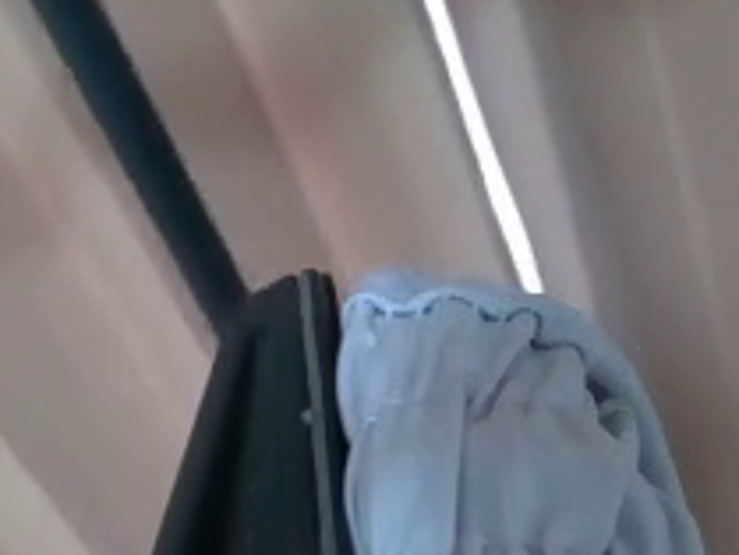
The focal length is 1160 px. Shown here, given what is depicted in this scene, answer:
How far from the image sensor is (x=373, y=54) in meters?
0.606

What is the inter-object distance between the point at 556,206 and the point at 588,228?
3.7 centimetres

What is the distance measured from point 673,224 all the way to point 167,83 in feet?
1.081

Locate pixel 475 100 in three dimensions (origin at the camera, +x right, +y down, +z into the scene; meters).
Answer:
(0.056, -0.093, 0.633)

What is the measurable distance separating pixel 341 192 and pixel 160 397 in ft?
0.628

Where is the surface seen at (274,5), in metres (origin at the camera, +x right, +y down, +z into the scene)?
(-0.048, -0.134, 0.580)

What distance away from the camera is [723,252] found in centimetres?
74.0

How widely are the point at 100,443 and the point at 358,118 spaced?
0.297m

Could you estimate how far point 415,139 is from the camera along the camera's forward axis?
65.0 cm

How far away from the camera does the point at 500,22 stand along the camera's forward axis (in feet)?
1.972

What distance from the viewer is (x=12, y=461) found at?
769mm

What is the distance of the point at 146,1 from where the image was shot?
57.8 centimetres

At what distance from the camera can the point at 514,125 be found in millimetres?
648

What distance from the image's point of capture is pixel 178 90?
61.2cm

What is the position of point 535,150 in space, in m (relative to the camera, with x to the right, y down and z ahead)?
(0.092, -0.070, 0.662)

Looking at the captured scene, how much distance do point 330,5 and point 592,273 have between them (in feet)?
0.858

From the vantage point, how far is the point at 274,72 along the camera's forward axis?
1.993 ft
